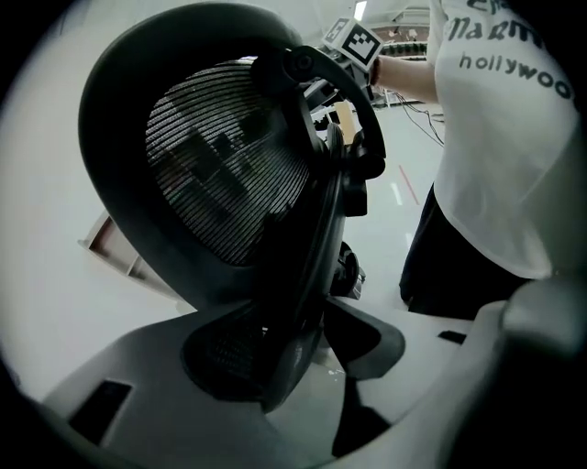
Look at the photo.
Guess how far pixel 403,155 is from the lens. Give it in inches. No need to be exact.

58 in

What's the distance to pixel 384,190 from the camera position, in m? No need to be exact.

1.25 m

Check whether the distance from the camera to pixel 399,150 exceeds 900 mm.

yes

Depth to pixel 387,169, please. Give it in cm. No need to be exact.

141 cm

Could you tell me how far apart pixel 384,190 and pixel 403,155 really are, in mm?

892 mm

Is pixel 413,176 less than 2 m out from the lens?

yes

